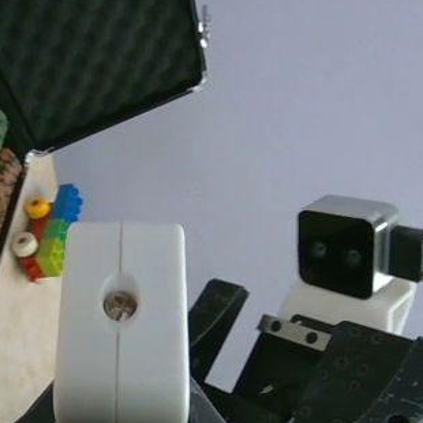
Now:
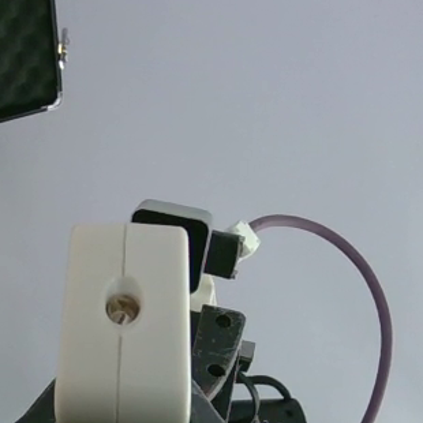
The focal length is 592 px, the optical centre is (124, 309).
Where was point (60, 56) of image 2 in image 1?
[202, 35]
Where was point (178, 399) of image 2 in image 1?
moved
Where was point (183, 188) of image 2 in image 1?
[346, 153]
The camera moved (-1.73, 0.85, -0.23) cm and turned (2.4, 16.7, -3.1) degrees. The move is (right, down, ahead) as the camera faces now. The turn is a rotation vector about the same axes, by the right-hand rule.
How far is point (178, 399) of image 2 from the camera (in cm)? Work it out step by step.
Match in image 1: it moved, so can't triangulate
Depth ≈ 9.2 cm
